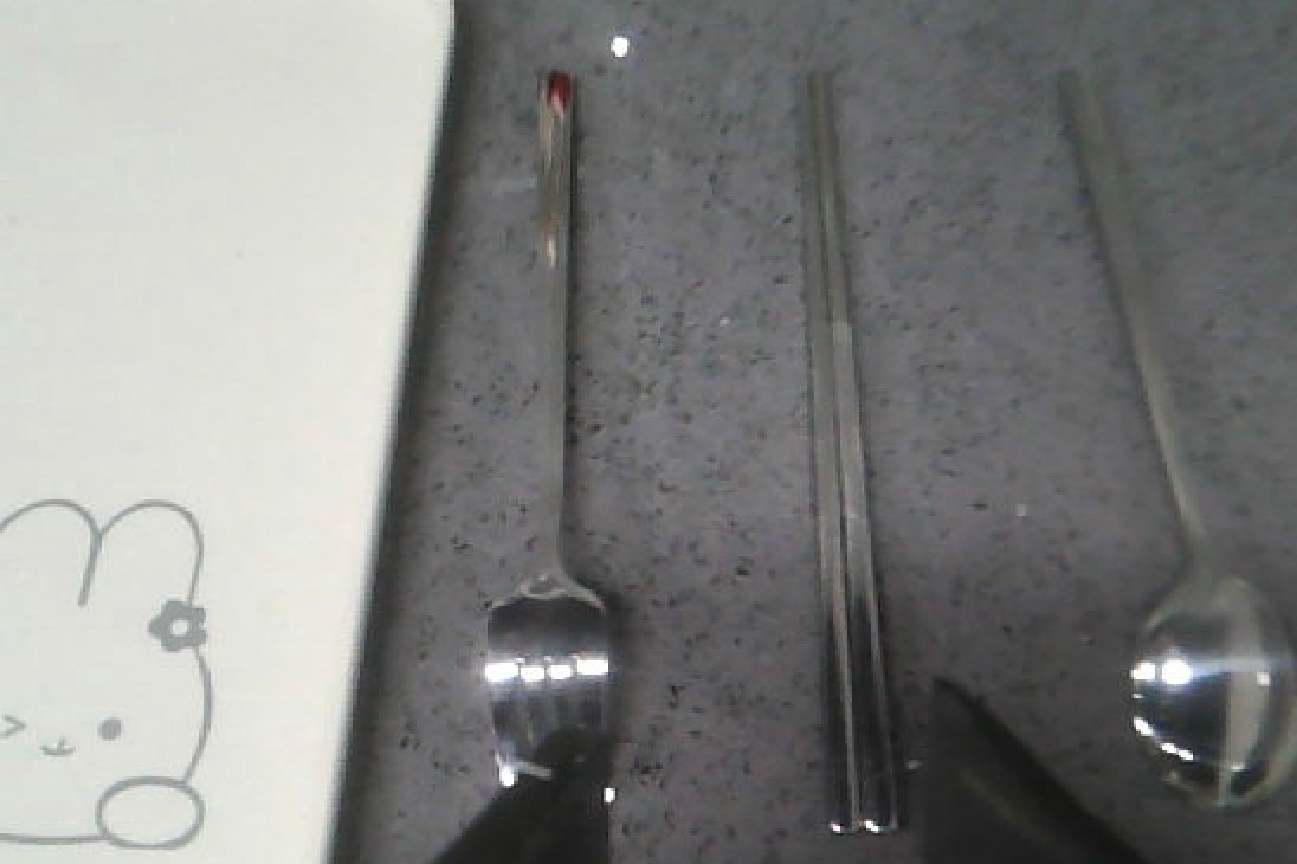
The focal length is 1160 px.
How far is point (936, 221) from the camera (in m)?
0.287
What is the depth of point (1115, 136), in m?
0.297
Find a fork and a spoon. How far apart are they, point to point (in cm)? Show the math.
Fork: at (545, 633), depth ≈ 24.5 cm
Spoon: at (1217, 706), depth ≈ 24.8 cm
Gap in the image plane ≈ 14.3 cm
Depth gap = 24.8 − 24.5 = 0.3 cm
Straight-line distance = √(gap in the image plane² + depth gap²) = √(14.3² + 0.3²) = 14.3 cm
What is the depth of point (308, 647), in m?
0.245
